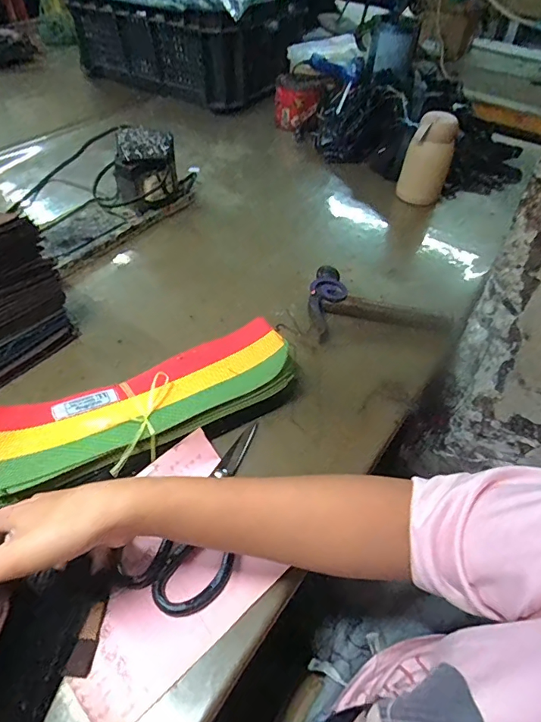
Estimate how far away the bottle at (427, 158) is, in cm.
76.6
